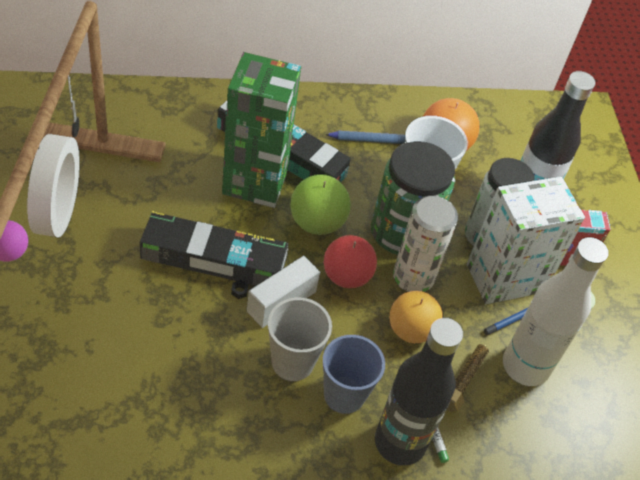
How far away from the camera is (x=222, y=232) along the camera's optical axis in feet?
3.839

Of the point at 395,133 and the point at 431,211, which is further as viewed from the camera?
the point at 395,133

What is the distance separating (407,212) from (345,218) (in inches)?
3.54

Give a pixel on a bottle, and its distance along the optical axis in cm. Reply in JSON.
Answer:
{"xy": [419, 397], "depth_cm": 93.7}

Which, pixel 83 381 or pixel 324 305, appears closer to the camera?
pixel 83 381

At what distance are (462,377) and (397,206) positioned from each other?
0.710 feet

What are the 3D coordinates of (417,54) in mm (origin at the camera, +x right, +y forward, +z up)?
(165, 1620, 314)

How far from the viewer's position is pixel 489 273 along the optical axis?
3.832 ft

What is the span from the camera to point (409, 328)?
1.110 meters

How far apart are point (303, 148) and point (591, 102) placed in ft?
1.555

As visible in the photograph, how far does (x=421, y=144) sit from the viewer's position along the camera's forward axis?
1162mm

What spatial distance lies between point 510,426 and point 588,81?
1.349 ft

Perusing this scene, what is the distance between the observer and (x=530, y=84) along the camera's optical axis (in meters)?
1.696

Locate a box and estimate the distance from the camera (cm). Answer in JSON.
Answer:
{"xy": [523, 238], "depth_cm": 109.1}

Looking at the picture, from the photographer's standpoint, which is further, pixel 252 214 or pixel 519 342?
pixel 252 214

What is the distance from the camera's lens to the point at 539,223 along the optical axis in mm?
1081

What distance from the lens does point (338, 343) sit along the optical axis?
41.50 inches

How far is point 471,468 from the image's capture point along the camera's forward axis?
1058 millimetres

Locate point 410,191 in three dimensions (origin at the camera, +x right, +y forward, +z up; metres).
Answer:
(0.107, 1.127, 0.057)
